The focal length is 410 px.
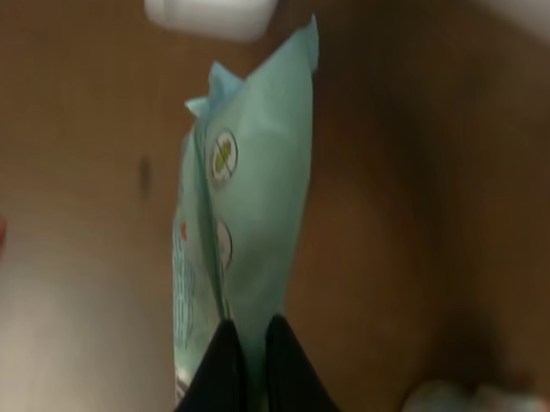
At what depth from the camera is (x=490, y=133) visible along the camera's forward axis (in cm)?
37.1

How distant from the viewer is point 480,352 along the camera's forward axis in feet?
1.218

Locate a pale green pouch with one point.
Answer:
[252, 192]

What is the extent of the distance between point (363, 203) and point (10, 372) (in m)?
0.295

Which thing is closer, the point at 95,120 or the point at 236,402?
the point at 236,402

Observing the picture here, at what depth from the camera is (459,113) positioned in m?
0.362

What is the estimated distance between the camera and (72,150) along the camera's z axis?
283mm

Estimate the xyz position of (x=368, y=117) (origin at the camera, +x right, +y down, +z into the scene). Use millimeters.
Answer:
(77, -73, 341)

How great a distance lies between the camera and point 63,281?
283 millimetres

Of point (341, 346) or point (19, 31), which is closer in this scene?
point (19, 31)

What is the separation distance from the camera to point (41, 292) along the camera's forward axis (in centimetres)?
27.9

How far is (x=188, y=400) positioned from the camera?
2.36 inches

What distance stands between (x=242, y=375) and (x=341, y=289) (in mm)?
269

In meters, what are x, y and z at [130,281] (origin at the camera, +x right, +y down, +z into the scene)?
(-0.107, 0.056, 0.295)

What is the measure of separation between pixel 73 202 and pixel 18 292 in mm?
74

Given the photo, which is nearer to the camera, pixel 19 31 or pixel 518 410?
pixel 19 31

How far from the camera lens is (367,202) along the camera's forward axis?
34.2 centimetres

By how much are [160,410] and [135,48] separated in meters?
0.273
